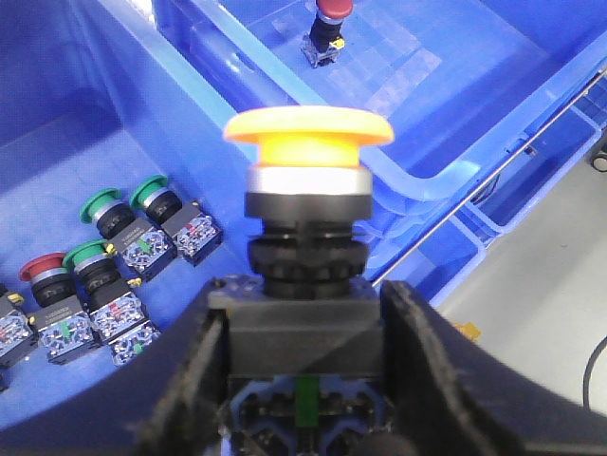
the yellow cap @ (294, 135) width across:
1.1 centimetres
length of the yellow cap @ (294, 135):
3.2 centimetres
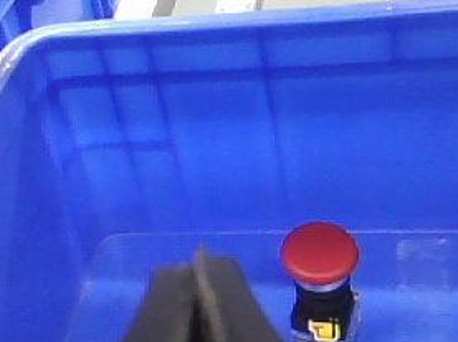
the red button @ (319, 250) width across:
3.5 centimetres
